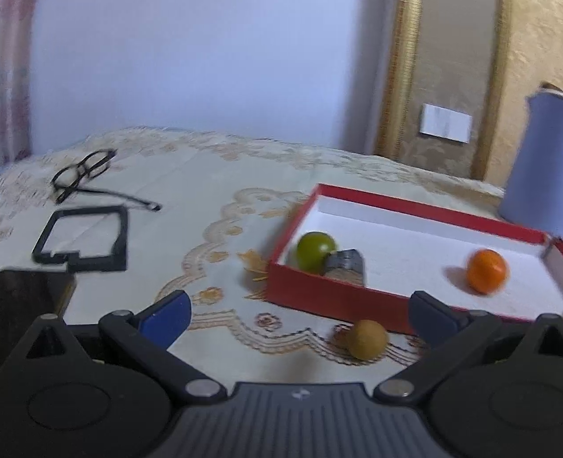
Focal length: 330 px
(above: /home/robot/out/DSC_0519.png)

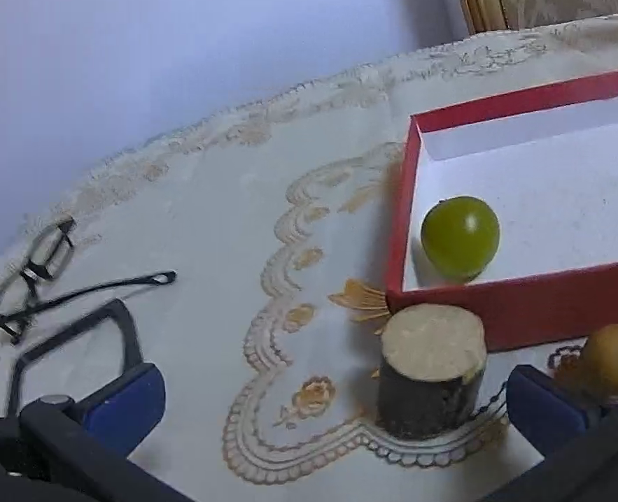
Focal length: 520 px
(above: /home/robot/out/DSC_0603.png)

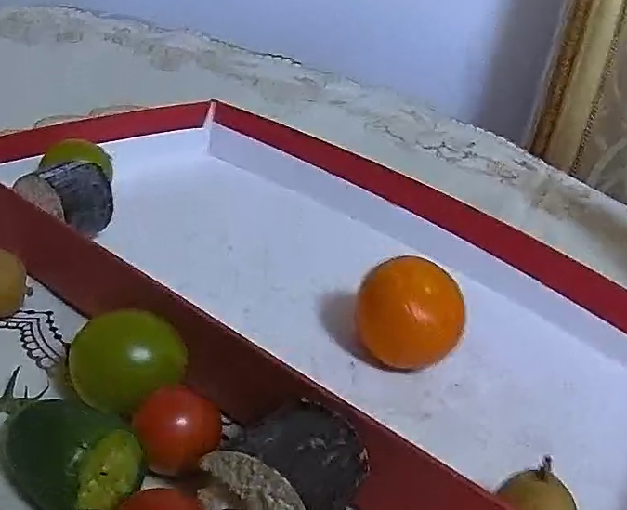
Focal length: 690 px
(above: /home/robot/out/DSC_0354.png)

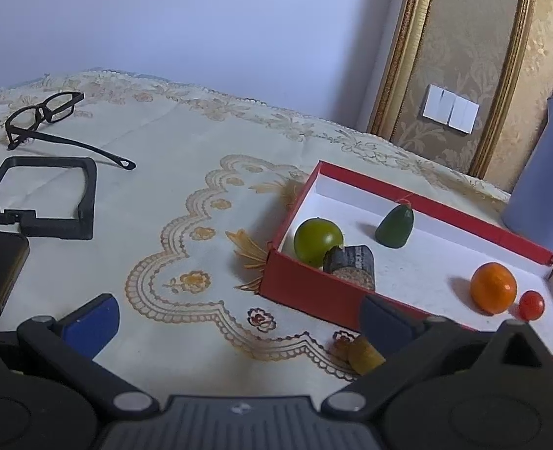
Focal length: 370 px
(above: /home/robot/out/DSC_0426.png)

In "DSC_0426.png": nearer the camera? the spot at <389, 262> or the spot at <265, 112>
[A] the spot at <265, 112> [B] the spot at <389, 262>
B
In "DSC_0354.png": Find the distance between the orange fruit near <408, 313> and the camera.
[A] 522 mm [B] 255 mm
B
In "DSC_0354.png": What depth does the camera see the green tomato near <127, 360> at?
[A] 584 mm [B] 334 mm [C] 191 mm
C
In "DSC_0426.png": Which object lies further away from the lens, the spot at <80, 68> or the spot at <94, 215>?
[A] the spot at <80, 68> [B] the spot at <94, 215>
A
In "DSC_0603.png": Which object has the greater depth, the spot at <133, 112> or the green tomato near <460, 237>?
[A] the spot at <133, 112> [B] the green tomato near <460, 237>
A
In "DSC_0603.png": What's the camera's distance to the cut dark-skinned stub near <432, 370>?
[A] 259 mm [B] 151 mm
B
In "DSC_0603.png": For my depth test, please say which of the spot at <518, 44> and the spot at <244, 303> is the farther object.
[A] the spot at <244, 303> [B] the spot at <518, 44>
B
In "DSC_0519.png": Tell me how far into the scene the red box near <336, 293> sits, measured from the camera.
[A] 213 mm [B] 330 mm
A
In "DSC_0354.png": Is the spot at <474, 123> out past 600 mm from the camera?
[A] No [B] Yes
B
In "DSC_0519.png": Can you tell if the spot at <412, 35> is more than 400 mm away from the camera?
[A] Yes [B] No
A
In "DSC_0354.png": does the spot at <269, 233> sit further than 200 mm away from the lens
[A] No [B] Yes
B
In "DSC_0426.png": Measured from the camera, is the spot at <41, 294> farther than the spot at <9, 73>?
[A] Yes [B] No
B
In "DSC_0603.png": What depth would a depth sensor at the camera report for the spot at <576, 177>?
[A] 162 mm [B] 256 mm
B
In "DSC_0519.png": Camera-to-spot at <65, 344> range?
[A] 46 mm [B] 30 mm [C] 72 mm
C
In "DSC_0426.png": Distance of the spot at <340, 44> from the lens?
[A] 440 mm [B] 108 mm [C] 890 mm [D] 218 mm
C
